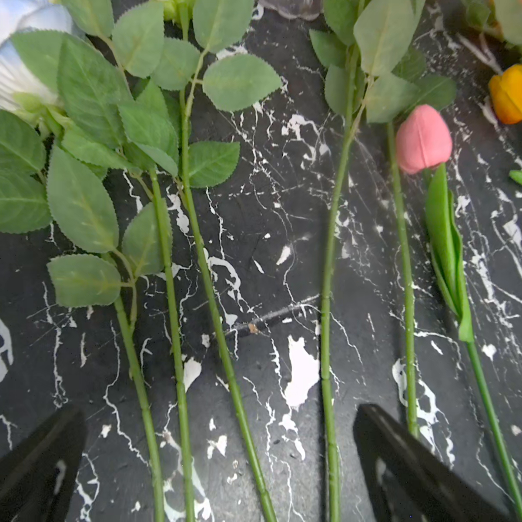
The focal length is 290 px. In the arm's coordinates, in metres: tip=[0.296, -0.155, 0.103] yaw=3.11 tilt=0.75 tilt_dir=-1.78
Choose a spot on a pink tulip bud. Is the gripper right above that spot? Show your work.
Pink tulip bud: pixel (424, 138)
Going straight down, the gripper lands at: (199, 381)
Offset right in the image ≈ 0.157 m
Offset up in the image ≈ 0.154 m
Image right, in the arm's axes = (cos(yaw), sin(yaw)) = (cos(3.11), sin(3.11)) = (-1.000, 0.032)
Image up, in the arm's axes = (-sin(yaw), cos(yaw)) = (-0.032, -1.000)
Move = offset right × image right + offset up × image up = 0.157 × (-1.000, 0.032) + 0.154 × (-0.032, -1.000) = (-0.162, -0.149) m
Target = tip + move = (0.296, -0.155) + (-0.162, -0.149) = (0.134, -0.304) m
Distance to move = √((-0.162)² + (-0.149)²) = 0.220 m
Lined up (within 0.02 m)? 0.220 ≥ 0.02, so no
